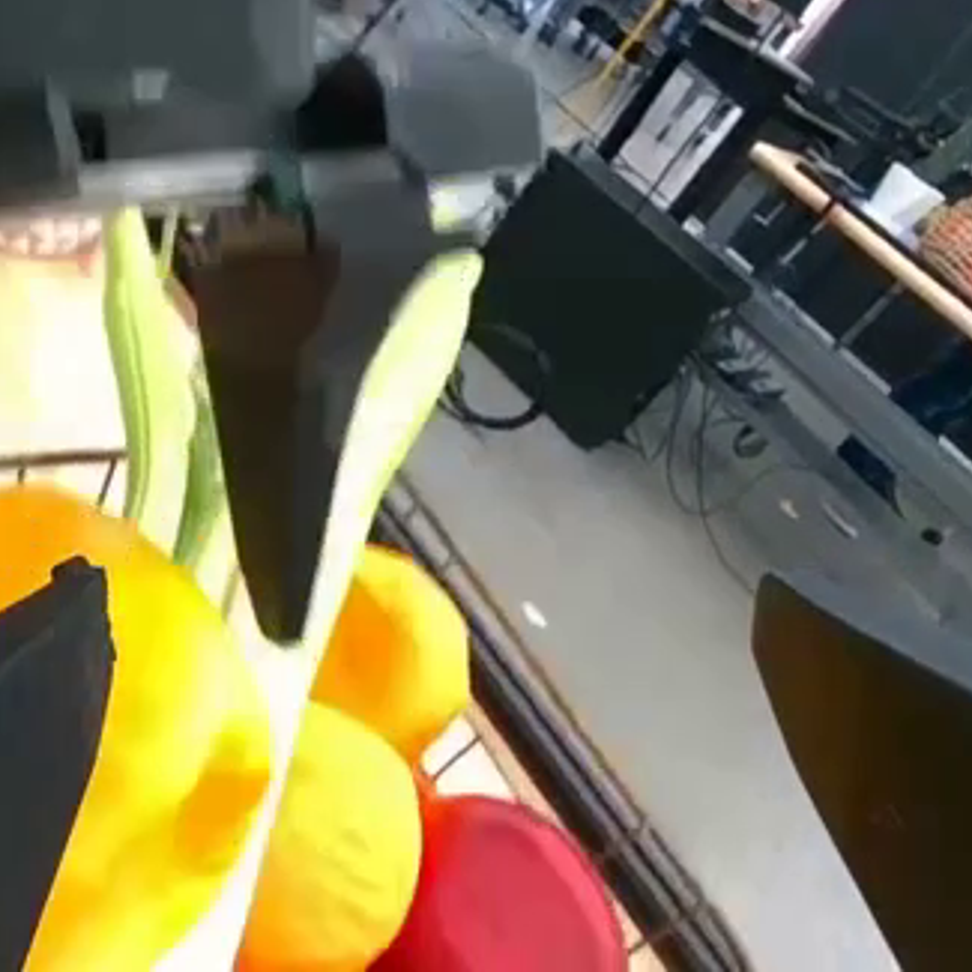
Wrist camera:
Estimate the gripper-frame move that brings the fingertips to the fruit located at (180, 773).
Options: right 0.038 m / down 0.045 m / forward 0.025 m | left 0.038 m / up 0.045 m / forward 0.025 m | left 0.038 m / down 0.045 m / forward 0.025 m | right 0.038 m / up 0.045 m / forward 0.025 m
left 0.038 m / down 0.045 m / forward 0.025 m
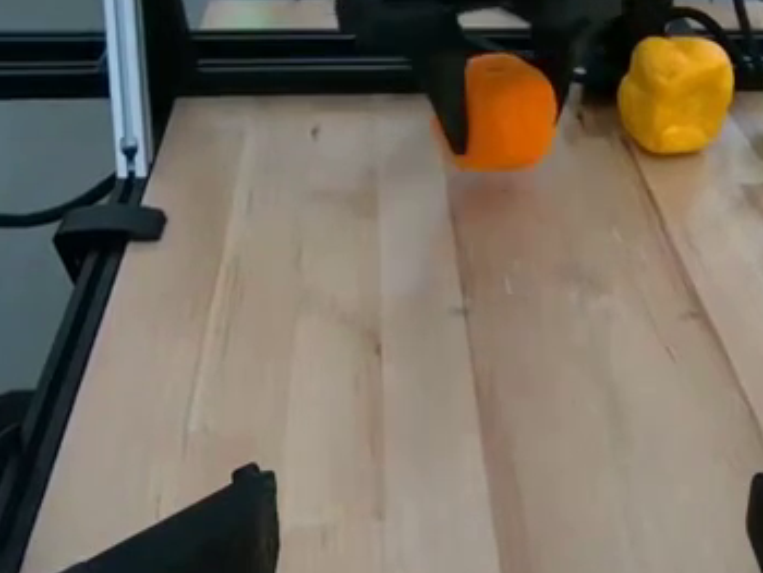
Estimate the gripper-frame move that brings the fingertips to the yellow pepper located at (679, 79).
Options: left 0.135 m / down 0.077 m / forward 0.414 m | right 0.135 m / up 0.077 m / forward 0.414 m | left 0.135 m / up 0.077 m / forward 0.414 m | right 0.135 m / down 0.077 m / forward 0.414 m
right 0.135 m / up 0.077 m / forward 0.414 m
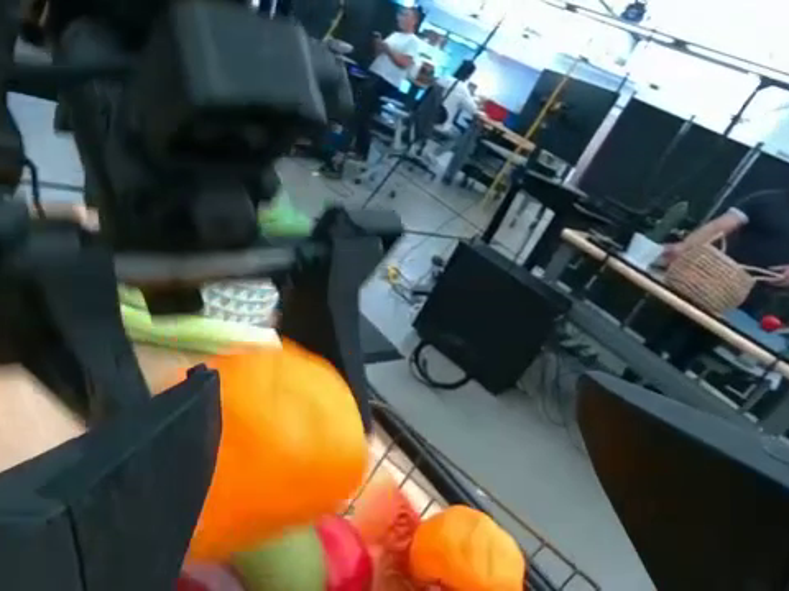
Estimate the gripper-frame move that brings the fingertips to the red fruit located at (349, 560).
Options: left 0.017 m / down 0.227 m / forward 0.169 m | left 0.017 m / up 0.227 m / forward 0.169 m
left 0.017 m / down 0.227 m / forward 0.169 m
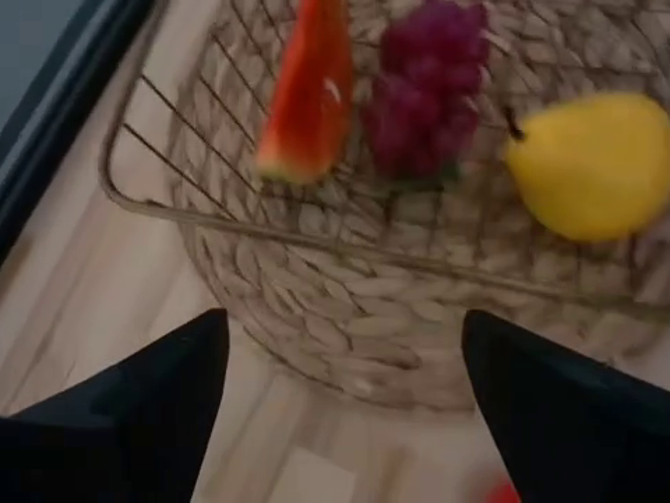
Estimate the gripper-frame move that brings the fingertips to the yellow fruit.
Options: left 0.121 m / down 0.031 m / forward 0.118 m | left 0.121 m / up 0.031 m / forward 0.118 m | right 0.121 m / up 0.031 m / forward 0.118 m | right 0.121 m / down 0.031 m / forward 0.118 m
right 0.121 m / up 0.031 m / forward 0.118 m
